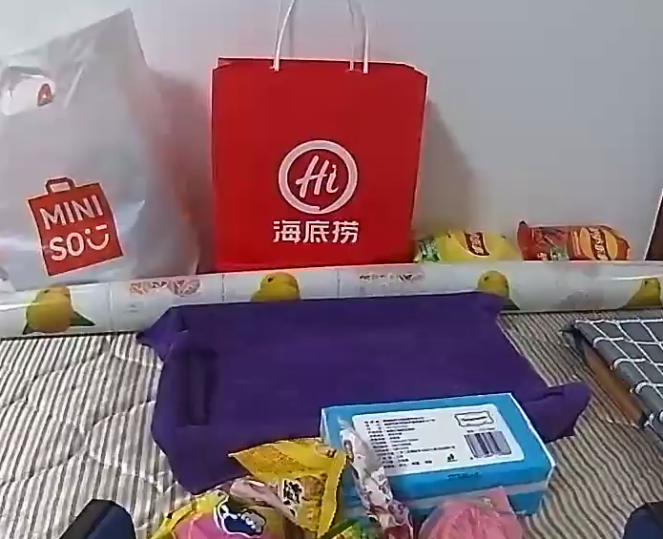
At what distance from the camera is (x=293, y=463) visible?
358 mm

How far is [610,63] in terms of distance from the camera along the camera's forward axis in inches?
28.91

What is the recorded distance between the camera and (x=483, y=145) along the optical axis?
0.770m

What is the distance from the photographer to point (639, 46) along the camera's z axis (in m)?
0.726

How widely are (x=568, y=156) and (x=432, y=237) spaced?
0.806 ft

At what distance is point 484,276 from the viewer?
26.20 inches

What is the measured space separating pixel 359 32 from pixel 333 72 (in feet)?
0.419

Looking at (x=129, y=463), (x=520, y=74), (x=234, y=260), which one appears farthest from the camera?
(x=520, y=74)

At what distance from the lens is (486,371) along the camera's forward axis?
21.95 inches

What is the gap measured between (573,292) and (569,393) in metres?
0.247

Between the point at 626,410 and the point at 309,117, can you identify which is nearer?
the point at 626,410

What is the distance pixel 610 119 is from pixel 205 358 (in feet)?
2.135

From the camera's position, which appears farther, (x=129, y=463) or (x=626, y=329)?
(x=626, y=329)

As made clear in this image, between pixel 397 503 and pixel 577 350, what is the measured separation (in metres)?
0.372

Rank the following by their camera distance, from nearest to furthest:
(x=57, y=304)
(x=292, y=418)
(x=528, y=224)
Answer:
(x=292, y=418)
(x=57, y=304)
(x=528, y=224)

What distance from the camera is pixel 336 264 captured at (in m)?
0.685

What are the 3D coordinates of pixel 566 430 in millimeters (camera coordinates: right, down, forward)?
(213, 144, 488)

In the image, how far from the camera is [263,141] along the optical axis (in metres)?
0.607

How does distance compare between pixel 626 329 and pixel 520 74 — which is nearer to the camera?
pixel 626 329

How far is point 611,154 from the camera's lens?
0.802 meters

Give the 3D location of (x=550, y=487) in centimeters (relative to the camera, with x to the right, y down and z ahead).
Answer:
(17.8, 17.6, 43.1)

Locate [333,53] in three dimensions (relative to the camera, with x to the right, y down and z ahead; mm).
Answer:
(-1, -264, 685)

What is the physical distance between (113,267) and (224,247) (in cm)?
12.8
